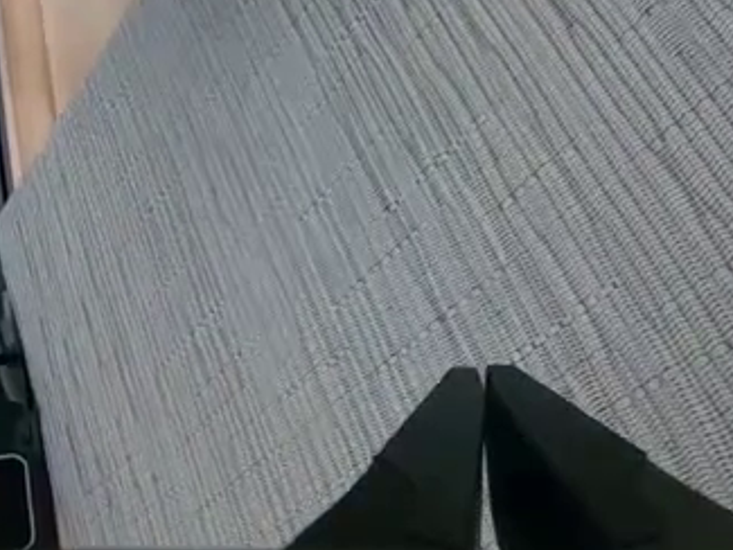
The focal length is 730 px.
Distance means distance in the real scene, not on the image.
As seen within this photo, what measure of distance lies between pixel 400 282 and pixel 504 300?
0.034 meters

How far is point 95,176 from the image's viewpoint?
32.2 cm

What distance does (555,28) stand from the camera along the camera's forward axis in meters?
0.171

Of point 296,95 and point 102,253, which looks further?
point 102,253

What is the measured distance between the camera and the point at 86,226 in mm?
325

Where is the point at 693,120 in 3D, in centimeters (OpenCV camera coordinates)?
(6.8, -3.2, 14.8)

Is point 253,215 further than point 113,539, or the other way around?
point 113,539

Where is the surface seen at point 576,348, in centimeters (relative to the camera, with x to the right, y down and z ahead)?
(4.8, 1.7, 16.4)

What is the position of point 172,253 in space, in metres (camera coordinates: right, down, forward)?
(-0.072, -0.008, 0.278)

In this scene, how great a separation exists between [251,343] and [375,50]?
10.1 centimetres

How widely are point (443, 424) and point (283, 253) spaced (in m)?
0.158

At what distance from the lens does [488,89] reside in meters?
0.184

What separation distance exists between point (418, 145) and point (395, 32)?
3.4cm

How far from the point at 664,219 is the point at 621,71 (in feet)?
0.116

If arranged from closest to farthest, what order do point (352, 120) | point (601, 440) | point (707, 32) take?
point (601, 440), point (707, 32), point (352, 120)

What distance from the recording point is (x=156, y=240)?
0.286 m

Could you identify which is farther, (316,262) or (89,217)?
(89,217)

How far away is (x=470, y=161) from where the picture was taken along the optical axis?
0.186m

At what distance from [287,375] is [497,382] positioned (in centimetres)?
14.0

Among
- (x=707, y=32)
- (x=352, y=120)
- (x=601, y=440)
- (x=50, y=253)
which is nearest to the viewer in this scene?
(x=601, y=440)

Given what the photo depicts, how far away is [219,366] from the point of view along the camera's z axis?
0.255 meters

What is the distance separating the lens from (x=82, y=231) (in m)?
0.328

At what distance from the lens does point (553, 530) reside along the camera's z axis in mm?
71
